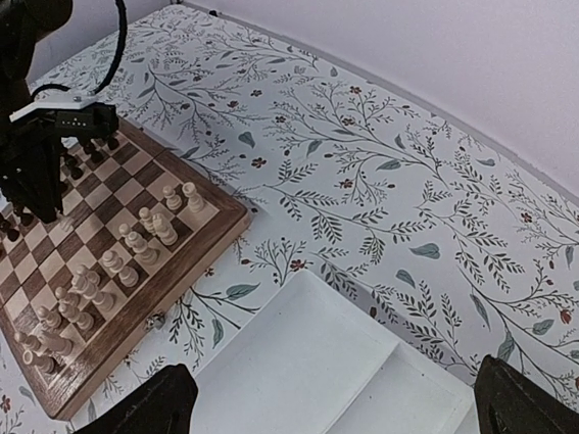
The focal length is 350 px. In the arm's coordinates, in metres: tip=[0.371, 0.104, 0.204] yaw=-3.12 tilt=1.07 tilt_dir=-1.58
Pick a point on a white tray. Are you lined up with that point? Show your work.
White tray: pixel (314, 379)
Spot straight below the gripper: (321, 412)
Offset right in the image ≈ -0.006 m
Offset up in the image ≈ 0.028 m
Image right, in the arm's axes = (cos(yaw), sin(yaw)) = (cos(-3.12), sin(-3.12)) = (-1.000, -0.022)
Image up, in the arm's axes = (-sin(yaw), cos(yaw)) = (0.022, -1.000)
Move = offset right × image right + offset up × image up = -0.006 × (-1.000, -0.022) + 0.028 × (0.022, -1.000) = (0.007, -0.028) m
New position = tip + move = (0.371, 0.104) + (0.007, -0.028) = (0.378, 0.076) m
Length of the move = √(0.007² + (-0.028)²) = 0.029 m
Lined up (within 0.02 m)? 0.029 ≥ 0.02, so no
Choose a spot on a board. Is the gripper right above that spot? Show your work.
Board: pixel (118, 185)
Spot straight below the gripper: (321, 412)
Offset right in the image ≈ -0.232 m
Offset up in the image ≈ 0.217 m
Image right, in the arm's axes = (cos(yaw), sin(yaw)) = (cos(-3.12), sin(-3.12)) = (-1.000, -0.022)
Image up, in the arm's axes = (-sin(yaw), cos(yaw)) = (0.022, -1.000)
Move = offset right × image right + offset up × image up = -0.232 × (-1.000, -0.022) + 0.217 × (0.022, -1.000) = (0.237, -0.212) m
New position = tip + move = (0.371, 0.104) + (0.237, -0.212) = (0.608, -0.108) m
Length of the move = √(0.237² + (-0.212)²) = 0.318 m
Lined up (within 0.02 m)? 0.318 ≥ 0.02, so no
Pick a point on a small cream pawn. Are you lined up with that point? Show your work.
Small cream pawn: pixel (196, 202)
Spot straight below the gripper: (321, 412)
Offset right in the image ≈ -0.124 m
Offset up in the image ≈ 0.188 m
Image right, in the arm's axes = (cos(yaw), sin(yaw)) = (cos(-3.12), sin(-3.12)) = (-1.000, -0.022)
Image up, in the arm's axes = (-sin(yaw), cos(yaw)) = (0.022, -1.000)
Move = offset right × image right + offset up × image up = -0.124 × (-1.000, -0.022) + 0.188 × (0.022, -1.000) = (0.128, -0.185) m
New position = tip + move = (0.371, 0.104) + (0.128, -0.185) = (0.499, -0.081) m
Length of the move = √(0.128² + (-0.185)²) = 0.225 m
Lined up (within 0.02 m)? 0.225 ≥ 0.02, so no
